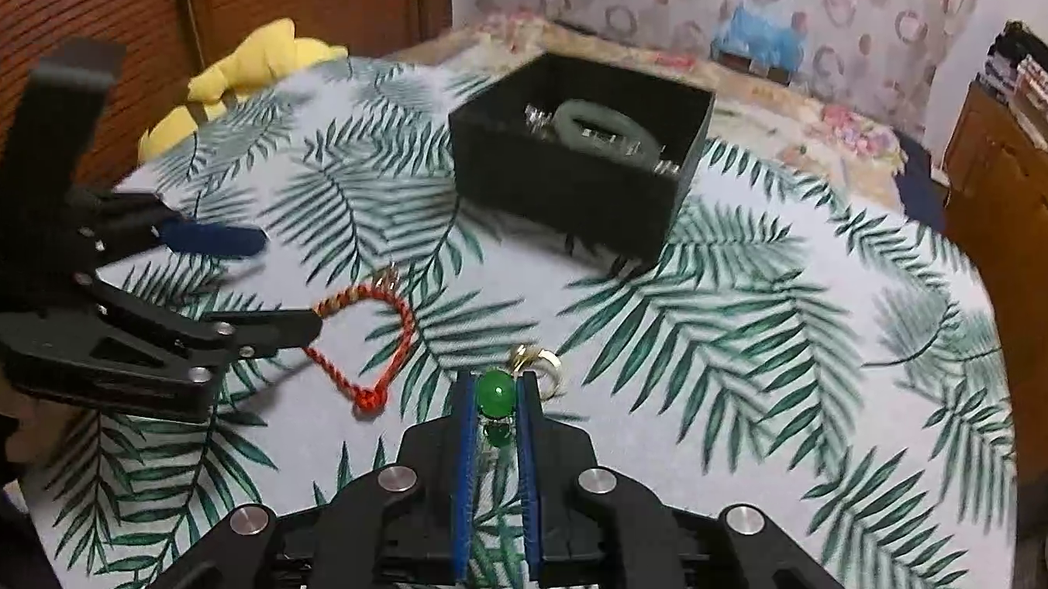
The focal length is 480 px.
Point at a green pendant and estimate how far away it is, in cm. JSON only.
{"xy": [496, 388], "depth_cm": 11.7}
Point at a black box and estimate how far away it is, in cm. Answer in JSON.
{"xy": [621, 206], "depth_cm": 22.9}
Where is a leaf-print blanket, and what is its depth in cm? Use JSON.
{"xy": [806, 360], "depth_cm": 19.5}
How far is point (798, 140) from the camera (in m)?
0.951
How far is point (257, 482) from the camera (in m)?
0.162
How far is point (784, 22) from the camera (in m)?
1.504
